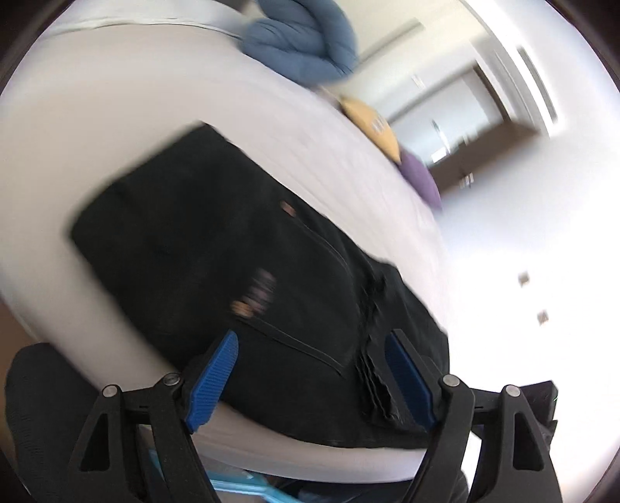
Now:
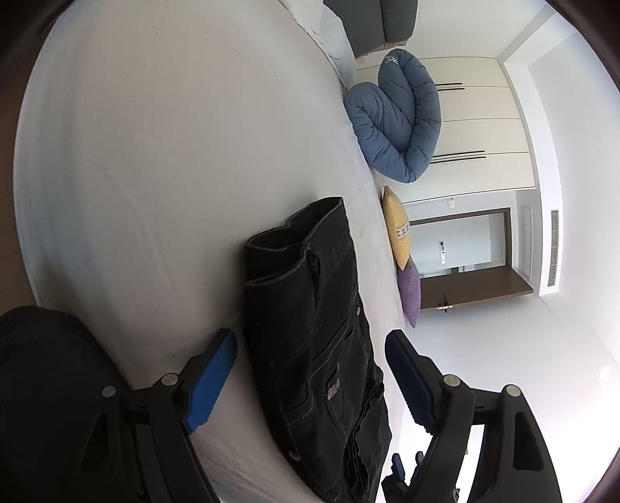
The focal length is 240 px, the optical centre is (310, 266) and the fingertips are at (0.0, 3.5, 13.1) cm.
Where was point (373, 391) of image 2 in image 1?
[375, 289]
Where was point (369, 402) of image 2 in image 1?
[374, 303]
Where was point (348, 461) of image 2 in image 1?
[361, 386]
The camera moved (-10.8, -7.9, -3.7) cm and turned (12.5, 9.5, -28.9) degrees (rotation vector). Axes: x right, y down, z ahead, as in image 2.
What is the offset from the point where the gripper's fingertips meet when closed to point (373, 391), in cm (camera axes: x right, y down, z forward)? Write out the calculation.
In image 1: (375, 289)
Lens distortion: too large to triangulate
Depth by eye ≈ 32.4 cm
Right of the camera ≈ 9.7 cm
Down from the camera ≈ 19.2 cm
From the fingertips = (right, down, depth) - fingertips = (9.7, 19.2, 32.4) - (0.0, 3.5, 13.1) = (9.7, 15.7, 19.3) cm
Is that point where the fingertips would close? no
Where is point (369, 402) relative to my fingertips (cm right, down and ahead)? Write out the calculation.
In image 1: (374, 303)
Lens distortion: too large to triangulate
Depth by eye ≈ 30.5 cm
Right of the camera ≈ 8.7 cm
Down from the camera ≈ 20.0 cm
From the fingertips = (right, down, depth) - fingertips = (8.7, 20.0, 30.5) - (0.0, 3.5, 13.1) = (8.7, 16.5, 17.4) cm
Is that point where the fingertips would close? no
